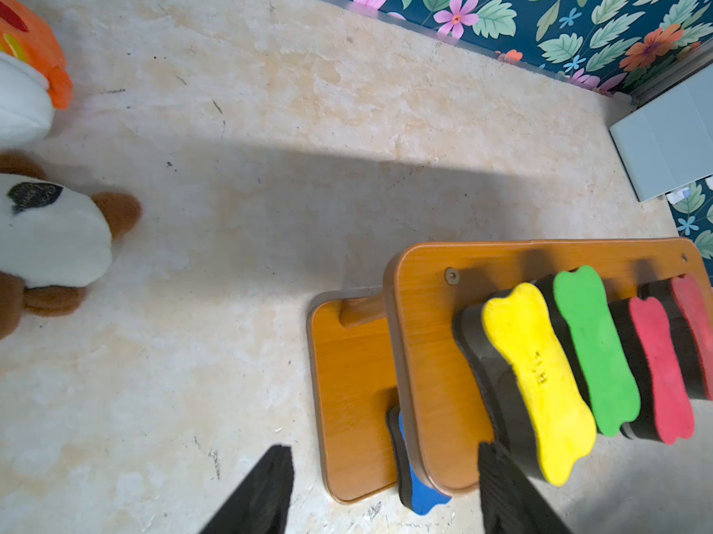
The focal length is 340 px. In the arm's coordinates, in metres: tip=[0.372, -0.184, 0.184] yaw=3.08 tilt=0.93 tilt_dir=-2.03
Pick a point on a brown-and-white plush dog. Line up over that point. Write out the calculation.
Brown-and-white plush dog: pixel (0, 258)
Where the gripper would land: (278, 426)
Offset right in the picture: about -0.152 m
Offset up in the picture: about 0.078 m
Picture right, in the arm's axes = (cos(yaw), sin(yaw)) = (cos(3.08), sin(3.08)) = (-0.998, 0.062)
Picture up, in the arm's axes = (-sin(yaw), cos(yaw)) = (-0.062, -0.998)
Move = offset right * picture right + offset up * picture up = -0.152 * (-0.998, 0.062) + 0.078 * (-0.062, -0.998) = (0.147, -0.087) m
Target = tip + move = (0.372, -0.184) + (0.147, -0.087) = (0.519, -0.271) m
Length of the move = sqrt(0.147^2 + (-0.087)^2) = 0.171 m
Lined up already (within 0.02 m)? 0.171 >= 0.02, so no
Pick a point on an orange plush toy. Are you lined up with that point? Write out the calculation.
Orange plush toy: pixel (0, 22)
Where the gripper would land: (278, 426)
Offset right in the picture: about -0.175 m
Offset up in the picture: about 0.191 m
Picture right, in the arm's axes = (cos(yaw), sin(yaw)) = (cos(3.08), sin(3.08)) = (-0.998, 0.062)
Picture up, in the arm's axes = (-sin(yaw), cos(yaw)) = (-0.062, -0.998)
Move = offset right * picture right + offset up * picture up = -0.175 * (-0.998, 0.062) + 0.191 * (-0.062, -0.998) = (0.163, -0.201) m
Target = tip + move = (0.372, -0.184) + (0.163, -0.201) = (0.535, -0.385) m
Length of the move = sqrt(0.163^2 + (-0.201)^2) = 0.259 m
Lined up (within 0.02 m)? 0.259 >= 0.02, so no
